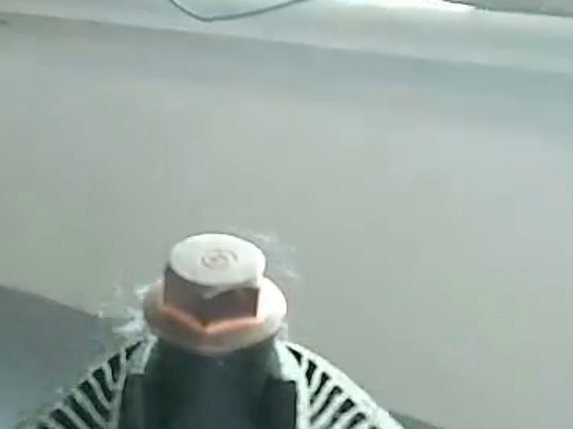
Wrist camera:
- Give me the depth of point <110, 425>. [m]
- Roughly 0.101 m.
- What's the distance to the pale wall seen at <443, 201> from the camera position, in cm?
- Roughly 46.8 cm.
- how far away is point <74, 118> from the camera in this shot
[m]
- Roughly 0.575 m.
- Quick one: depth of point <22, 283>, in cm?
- Roughly 62.3 cm.
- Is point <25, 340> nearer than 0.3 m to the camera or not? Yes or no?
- No.
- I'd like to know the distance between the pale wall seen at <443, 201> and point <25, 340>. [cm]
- Roughly 32.7 cm.
